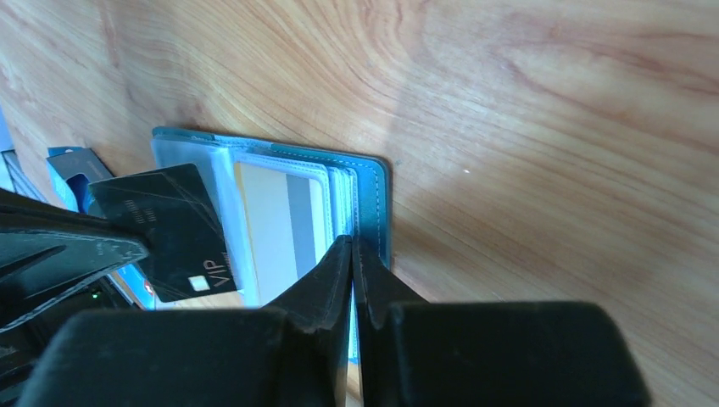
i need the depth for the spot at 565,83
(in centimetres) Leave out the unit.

9.1

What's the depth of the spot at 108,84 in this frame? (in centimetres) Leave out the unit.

24.9

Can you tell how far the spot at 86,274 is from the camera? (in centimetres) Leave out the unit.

18.8

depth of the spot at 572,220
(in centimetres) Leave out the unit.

10.1

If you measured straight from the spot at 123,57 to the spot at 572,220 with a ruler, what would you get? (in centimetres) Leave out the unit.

25.6

